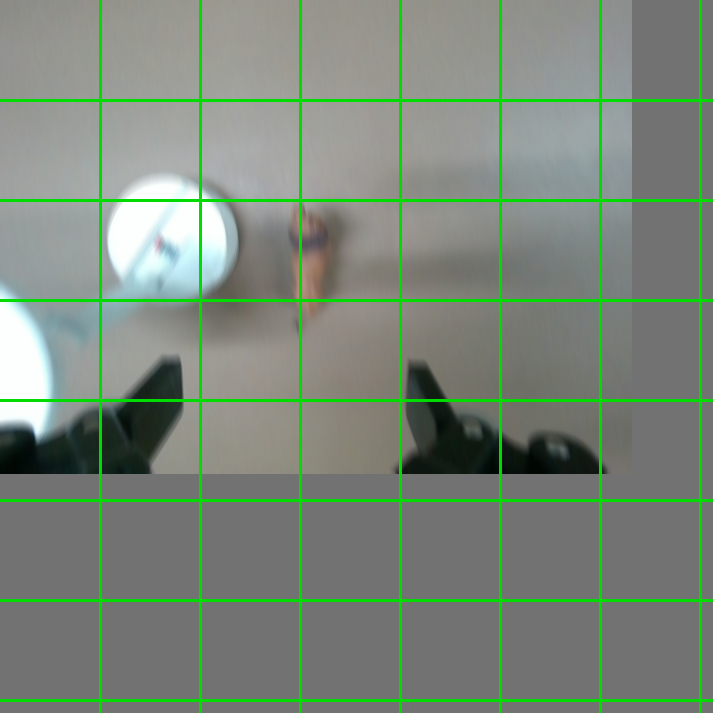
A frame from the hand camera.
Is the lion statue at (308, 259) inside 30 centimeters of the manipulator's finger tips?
Yes
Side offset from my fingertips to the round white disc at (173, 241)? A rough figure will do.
Around 13 centimeters left.
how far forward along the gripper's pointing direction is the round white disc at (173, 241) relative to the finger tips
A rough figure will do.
Roughly 21 centimeters.
